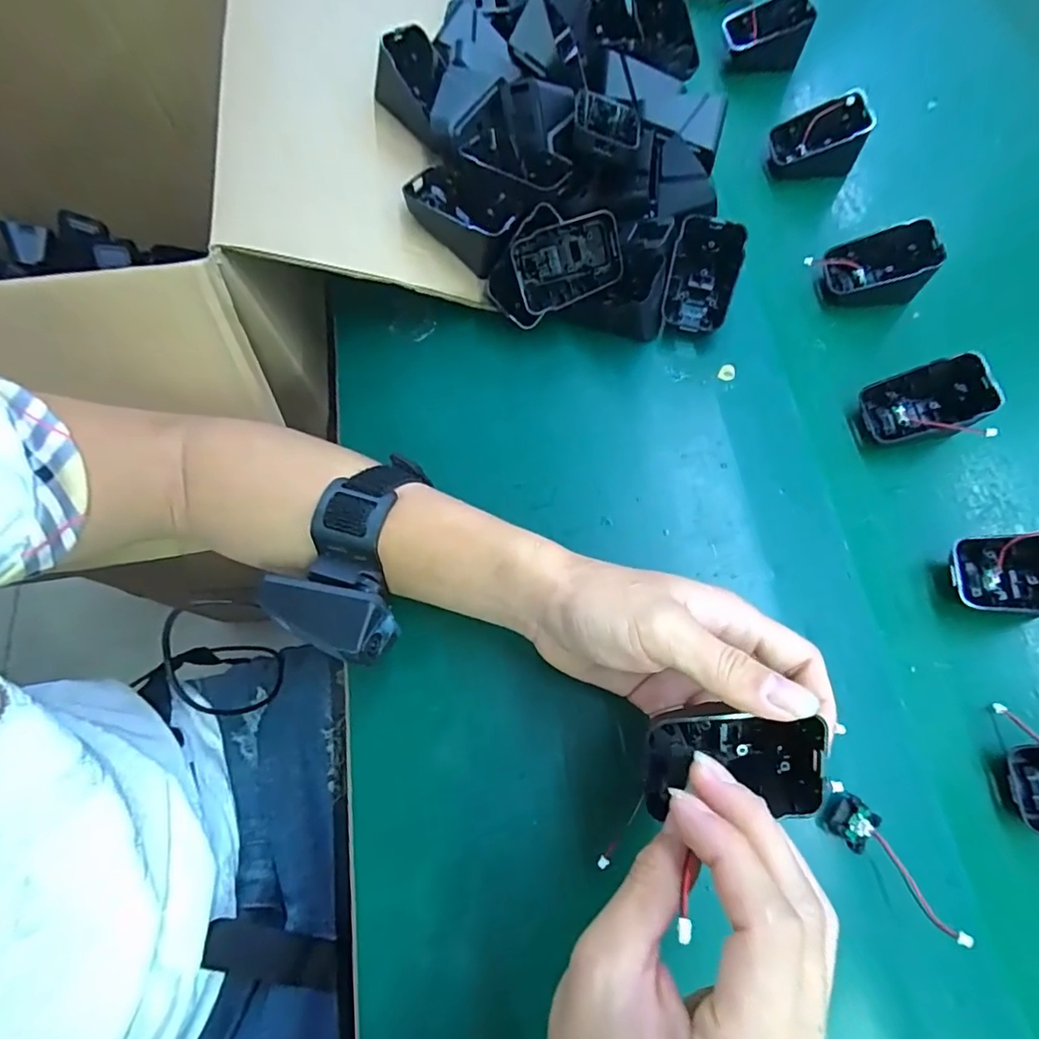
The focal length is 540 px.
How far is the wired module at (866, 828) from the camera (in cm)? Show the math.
Edge pixels: (823, 806), (975, 941)
Real span: about 9.5 cm
Span in the image = sqrt((975 - 823)^2 + (941 - 806)^2) = 203 px
Depth = focal length * real span / span in the image = 540 * 9.5 / 203 = 25.3 cm
